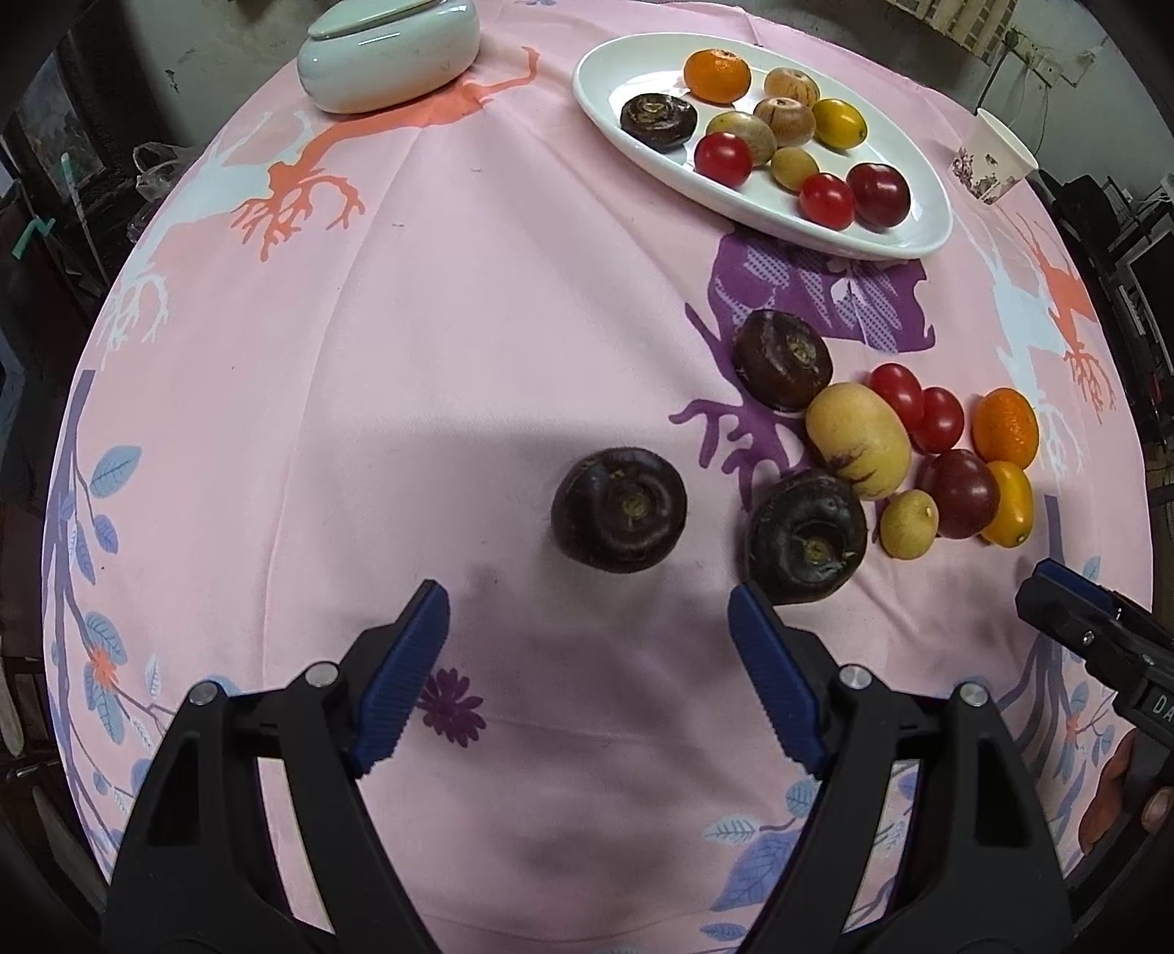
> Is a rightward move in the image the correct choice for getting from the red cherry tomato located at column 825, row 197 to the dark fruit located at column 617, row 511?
no
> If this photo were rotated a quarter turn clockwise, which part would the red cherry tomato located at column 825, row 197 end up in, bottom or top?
bottom
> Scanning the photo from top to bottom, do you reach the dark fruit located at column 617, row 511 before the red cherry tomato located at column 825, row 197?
no
